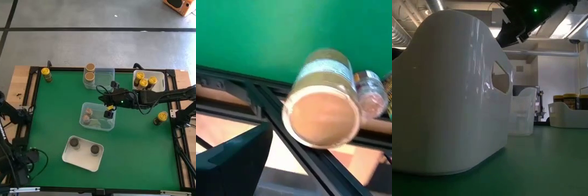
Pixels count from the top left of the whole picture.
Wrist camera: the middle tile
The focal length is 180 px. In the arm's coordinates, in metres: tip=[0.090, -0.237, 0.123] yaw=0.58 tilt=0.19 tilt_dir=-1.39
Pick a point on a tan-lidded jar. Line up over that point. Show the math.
Tan-lidded jar: at (324, 106)
Going straight down, the gripper lands at: (328, 110)
Offset right in the picture ≈ -0.004 m
Offset up in the picture ≈ 0.004 m
Picture right, in the arm's axes = (cos(yaw), sin(yaw)) = (cos(0.58), sin(0.58)) = (0.836, 0.548)
Picture up, in the arm's axes = (-sin(yaw), cos(yaw)) = (-0.548, 0.836)
Move = offset right × picture right + offset up × picture up = -0.004 × (0.836, 0.548) + 0.004 × (-0.548, 0.836) = (-0.006, 0.001) m
Target = tip + move = (0.090, -0.237) + (-0.006, 0.001) = (0.084, -0.236) m
Distance to move = √((-0.006)² + 0.001²) = 0.006 m
Lined up before moving (within 0.02 m)? 0.006 < 0.02, so yes
